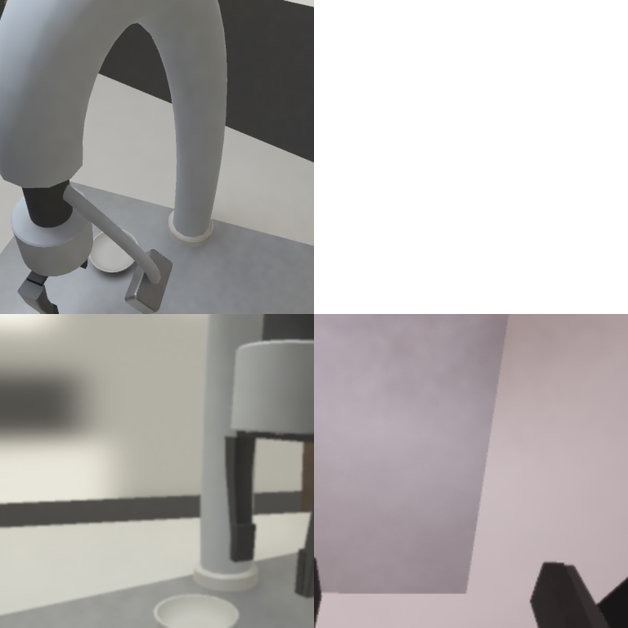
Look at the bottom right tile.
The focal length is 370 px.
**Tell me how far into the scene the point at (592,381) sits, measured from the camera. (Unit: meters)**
0.210 meters

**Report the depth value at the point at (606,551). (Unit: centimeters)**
31.3 centimeters

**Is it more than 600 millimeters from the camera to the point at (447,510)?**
Nope

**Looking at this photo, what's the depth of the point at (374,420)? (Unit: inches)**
8.1 inches

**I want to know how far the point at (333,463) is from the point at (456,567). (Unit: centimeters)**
13.6 centimeters

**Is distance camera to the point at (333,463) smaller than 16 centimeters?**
Nope

